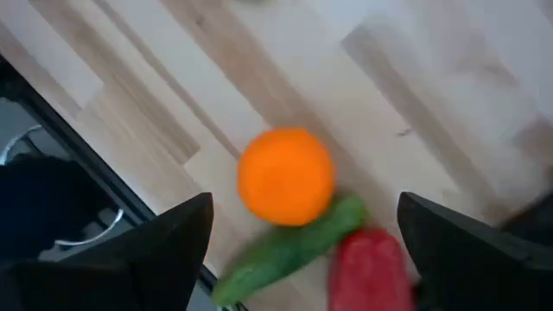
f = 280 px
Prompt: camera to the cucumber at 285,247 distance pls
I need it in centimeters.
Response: 24 cm.

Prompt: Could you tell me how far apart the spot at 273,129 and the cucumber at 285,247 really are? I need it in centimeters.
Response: I'd say 10 cm.

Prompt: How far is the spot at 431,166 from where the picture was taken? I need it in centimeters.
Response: Roughly 24 cm from the viewpoint.

